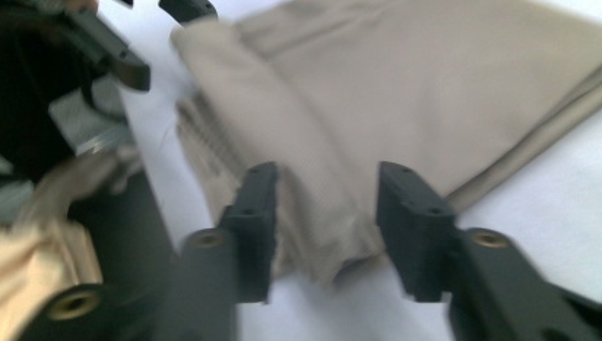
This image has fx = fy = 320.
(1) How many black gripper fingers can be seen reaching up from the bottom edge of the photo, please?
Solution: There are two black gripper fingers reaching up from the bottom edge.
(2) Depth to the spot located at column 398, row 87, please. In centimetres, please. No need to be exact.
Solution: Approximately 19 cm.
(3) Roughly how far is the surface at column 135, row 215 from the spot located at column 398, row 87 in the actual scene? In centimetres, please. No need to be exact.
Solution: Approximately 26 cm.
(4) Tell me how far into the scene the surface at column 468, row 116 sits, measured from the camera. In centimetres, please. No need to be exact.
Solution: Approximately 17 cm.
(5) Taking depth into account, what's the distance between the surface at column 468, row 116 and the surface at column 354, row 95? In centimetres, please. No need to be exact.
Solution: Approximately 6 cm.
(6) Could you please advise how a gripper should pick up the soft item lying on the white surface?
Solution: Pinch a raised fold or edge gently and lift slowly so that it doesn't bunch up or slip.
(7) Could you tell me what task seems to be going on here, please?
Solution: A piece of greyish-brown fabric seems to be being folded or straightened out on a white surface.
